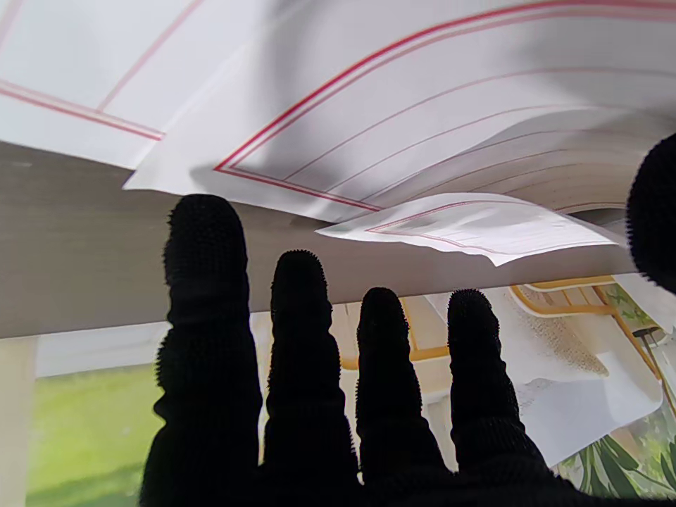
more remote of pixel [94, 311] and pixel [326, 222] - pixel [94, 311]
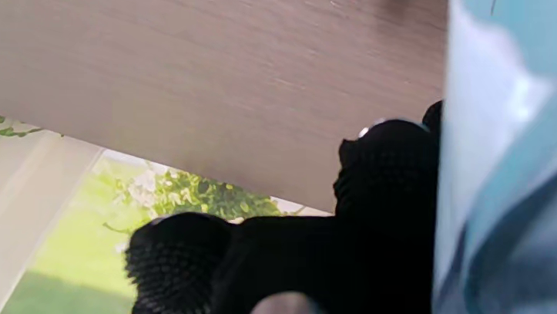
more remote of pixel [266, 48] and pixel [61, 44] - pixel [61, 44]
